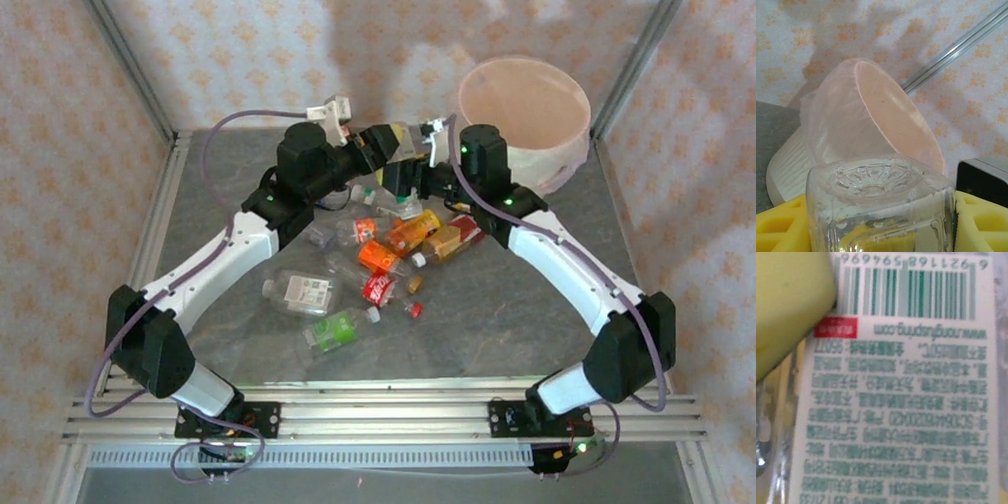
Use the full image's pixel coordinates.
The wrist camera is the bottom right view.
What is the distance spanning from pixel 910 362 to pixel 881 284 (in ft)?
0.052

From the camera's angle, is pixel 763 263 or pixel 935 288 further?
pixel 935 288

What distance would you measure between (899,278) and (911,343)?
1.3 cm

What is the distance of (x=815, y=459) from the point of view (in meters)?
0.051

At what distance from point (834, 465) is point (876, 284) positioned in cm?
3.4

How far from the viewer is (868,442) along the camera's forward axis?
2.06 inches

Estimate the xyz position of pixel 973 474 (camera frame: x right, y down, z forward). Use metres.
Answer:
(0.016, 0.017, 0.052)

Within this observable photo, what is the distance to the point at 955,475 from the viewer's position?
5.2 cm

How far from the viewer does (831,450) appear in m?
0.052

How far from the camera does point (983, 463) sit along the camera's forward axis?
0.053 m

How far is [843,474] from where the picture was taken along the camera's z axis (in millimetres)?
51

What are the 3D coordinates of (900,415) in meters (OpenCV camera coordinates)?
(0.003, 0.007, 0.053)

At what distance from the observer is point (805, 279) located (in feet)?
0.126

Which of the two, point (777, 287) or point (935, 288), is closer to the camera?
point (777, 287)

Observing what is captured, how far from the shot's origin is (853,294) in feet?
0.186

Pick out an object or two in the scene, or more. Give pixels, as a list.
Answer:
- clear bottle [904,418]
